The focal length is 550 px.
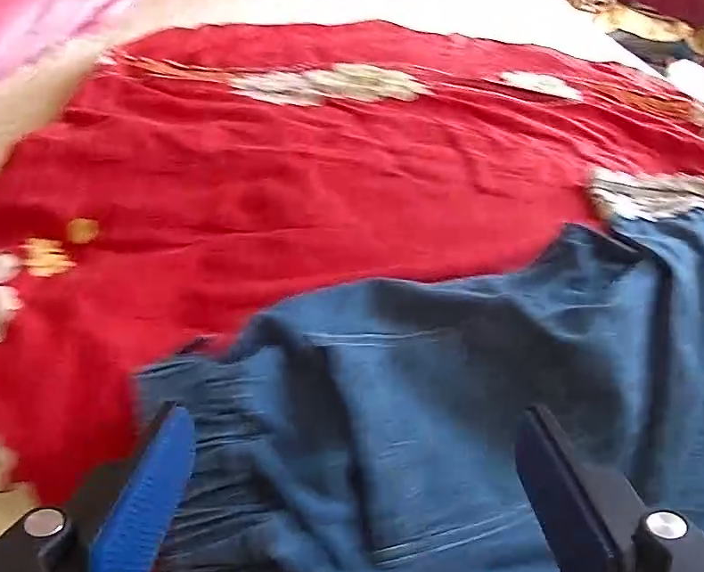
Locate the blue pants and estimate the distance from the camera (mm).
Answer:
[503, 391], 239 mm

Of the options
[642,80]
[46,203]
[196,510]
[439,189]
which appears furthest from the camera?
[642,80]

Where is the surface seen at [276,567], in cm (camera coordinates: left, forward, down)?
(2.5, 16.6, 9.4)

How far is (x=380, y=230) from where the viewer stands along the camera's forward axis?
354 millimetres

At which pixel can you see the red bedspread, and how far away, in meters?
(273, 186), 0.370 meters

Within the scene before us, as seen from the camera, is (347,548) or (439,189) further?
(439,189)

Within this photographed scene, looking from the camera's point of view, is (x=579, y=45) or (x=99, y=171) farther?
(x=579, y=45)

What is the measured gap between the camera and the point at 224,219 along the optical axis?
1.140 feet

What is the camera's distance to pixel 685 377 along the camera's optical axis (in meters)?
0.257

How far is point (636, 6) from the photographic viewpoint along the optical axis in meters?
1.482

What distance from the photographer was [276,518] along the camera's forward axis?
171 millimetres

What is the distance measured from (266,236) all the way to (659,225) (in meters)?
0.268

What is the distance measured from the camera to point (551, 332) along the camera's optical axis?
0.243 metres

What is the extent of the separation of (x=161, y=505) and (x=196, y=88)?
1.607 feet

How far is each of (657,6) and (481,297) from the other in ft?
5.974

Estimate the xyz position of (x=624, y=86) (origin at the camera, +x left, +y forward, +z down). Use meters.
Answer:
(-0.367, 0.640, -0.268)

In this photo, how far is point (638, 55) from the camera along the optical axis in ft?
5.025

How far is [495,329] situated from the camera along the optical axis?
0.250 metres
